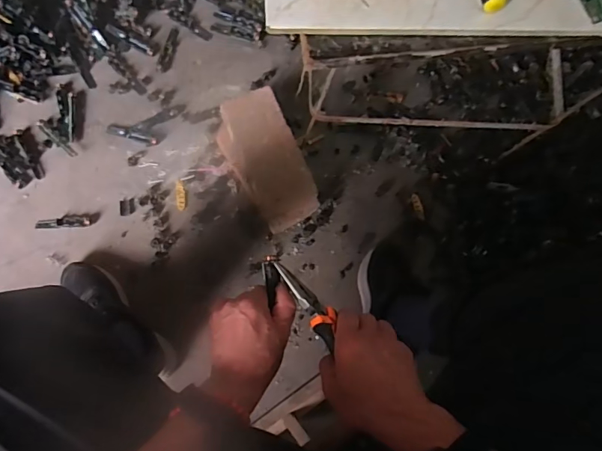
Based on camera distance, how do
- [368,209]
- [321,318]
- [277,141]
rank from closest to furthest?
1. [321,318]
2. [277,141]
3. [368,209]

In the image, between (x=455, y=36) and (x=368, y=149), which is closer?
(x=455, y=36)

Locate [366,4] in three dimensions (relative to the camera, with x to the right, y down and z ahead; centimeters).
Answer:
(6.2, -21.6, 46.5)

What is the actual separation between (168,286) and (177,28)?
518mm

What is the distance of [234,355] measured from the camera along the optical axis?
0.402 metres

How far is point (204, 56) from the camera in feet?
2.956

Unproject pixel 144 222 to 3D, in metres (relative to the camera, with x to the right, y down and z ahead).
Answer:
(-0.291, -0.004, 0.799)

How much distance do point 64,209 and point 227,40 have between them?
1.537ft

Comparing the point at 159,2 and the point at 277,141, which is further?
the point at 159,2

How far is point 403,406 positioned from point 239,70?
73.0 cm

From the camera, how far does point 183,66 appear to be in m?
0.889

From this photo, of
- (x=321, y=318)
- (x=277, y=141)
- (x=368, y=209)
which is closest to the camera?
(x=321, y=318)

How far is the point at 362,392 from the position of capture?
38.8cm

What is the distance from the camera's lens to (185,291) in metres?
0.806

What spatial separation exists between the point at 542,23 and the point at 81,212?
0.734m

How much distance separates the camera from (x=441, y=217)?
0.885 meters

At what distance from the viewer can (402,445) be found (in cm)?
36.1

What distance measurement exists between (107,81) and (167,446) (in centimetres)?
73.6

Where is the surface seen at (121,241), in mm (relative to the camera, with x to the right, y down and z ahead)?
(-329, 30, 783)

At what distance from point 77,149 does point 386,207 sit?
59.8 centimetres

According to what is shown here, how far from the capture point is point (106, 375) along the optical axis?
0.579 meters

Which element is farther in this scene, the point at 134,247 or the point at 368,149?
the point at 368,149

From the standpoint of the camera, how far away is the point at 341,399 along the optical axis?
394 mm
